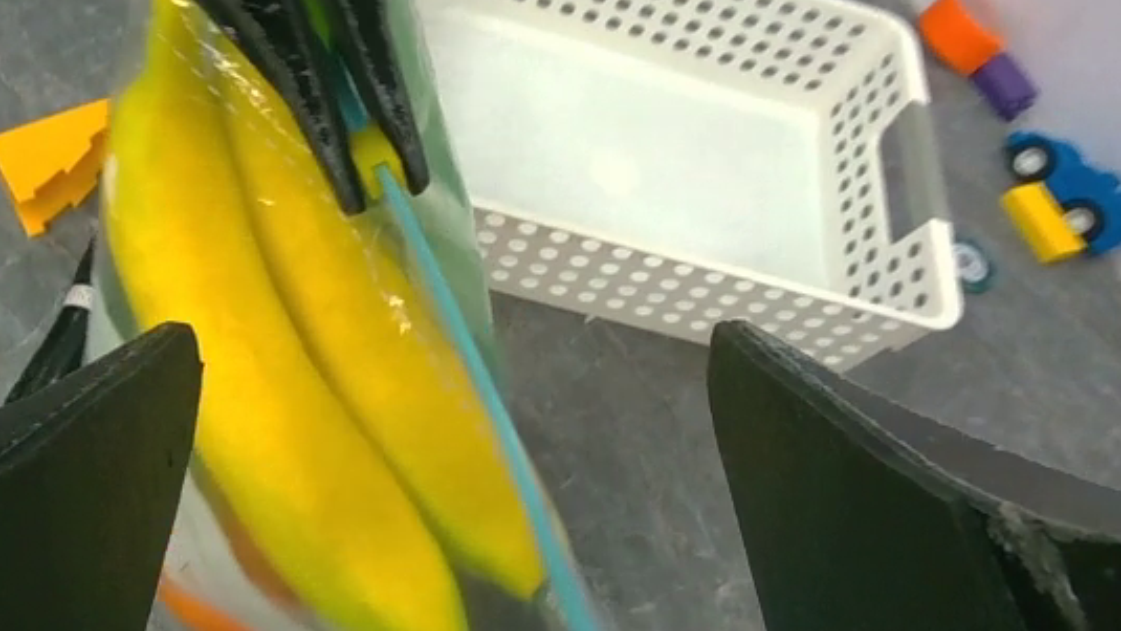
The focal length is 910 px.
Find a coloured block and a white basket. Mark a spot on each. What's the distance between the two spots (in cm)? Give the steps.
Coloured block: at (1031, 206), depth ≈ 57.2 cm
White basket: at (673, 91), depth ≈ 56.3 cm
Offset in the image plane ≈ 24.2 cm
Depth offset = 57.2 − 56.3 = 0.9 cm
Total distance = √(offset in the image plane² + depth offset²) = √(24.2² + 0.9²) = 24.2 cm
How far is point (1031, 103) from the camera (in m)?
0.638
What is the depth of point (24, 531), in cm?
9.0
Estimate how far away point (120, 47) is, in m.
0.484
